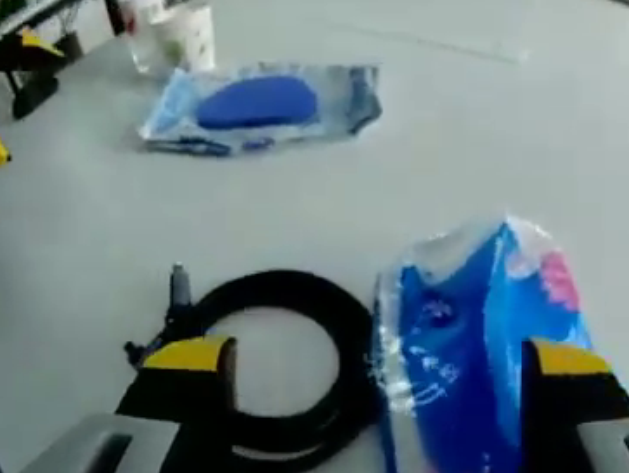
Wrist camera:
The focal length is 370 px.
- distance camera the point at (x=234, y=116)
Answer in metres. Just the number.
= 0.290
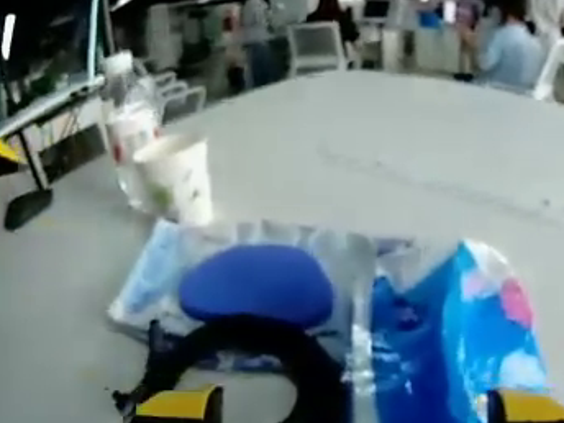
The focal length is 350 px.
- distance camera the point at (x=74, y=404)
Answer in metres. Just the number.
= 0.174
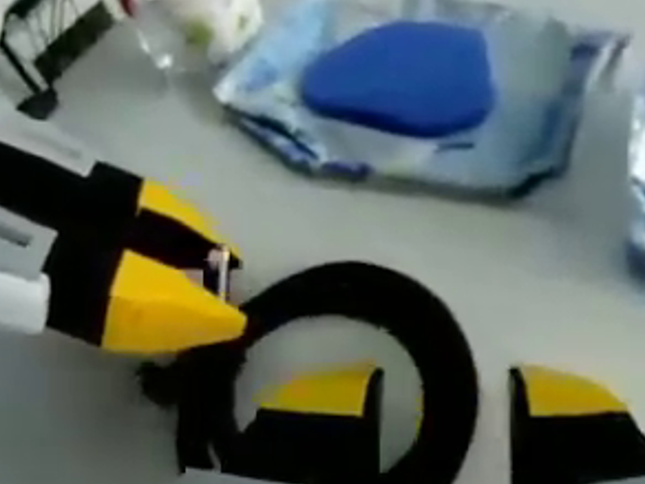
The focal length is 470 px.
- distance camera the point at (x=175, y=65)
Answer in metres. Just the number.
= 0.354
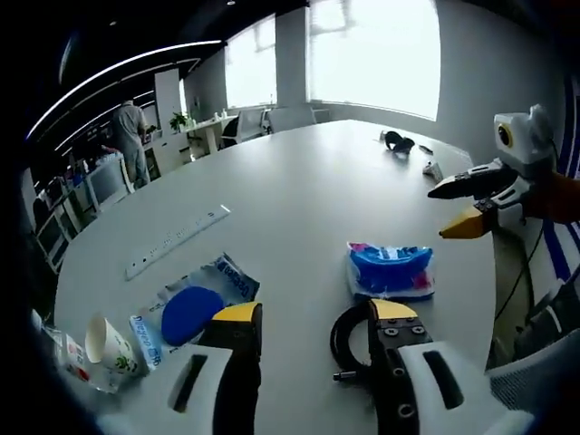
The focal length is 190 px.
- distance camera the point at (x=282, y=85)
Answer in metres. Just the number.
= 2.421
